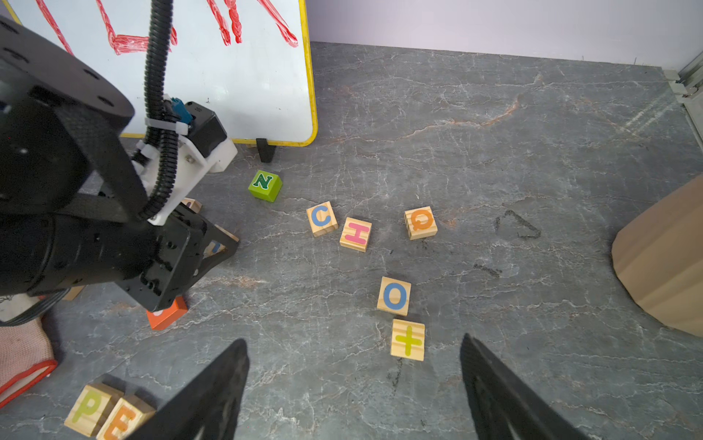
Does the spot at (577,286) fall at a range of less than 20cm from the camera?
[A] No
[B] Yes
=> [A] No
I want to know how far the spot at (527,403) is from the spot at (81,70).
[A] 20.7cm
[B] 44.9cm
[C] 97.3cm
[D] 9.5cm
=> [A] 20.7cm
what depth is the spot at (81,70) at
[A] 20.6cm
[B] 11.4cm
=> [B] 11.4cm
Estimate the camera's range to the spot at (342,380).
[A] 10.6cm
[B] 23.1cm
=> [B] 23.1cm
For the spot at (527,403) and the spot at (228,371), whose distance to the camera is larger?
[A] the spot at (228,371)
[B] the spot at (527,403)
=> [A] the spot at (228,371)
